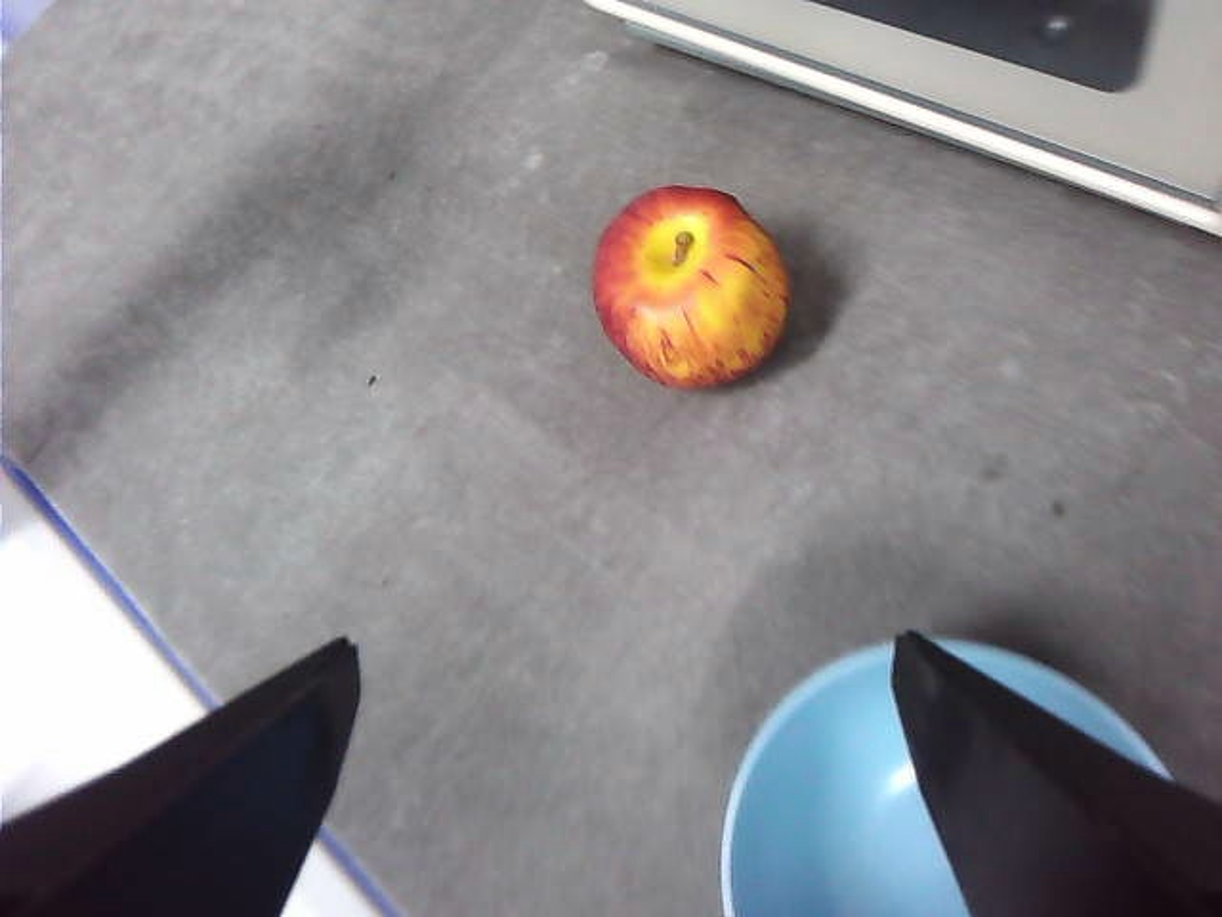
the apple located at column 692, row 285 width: 7.9 cm.
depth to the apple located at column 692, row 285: 30.8 cm.
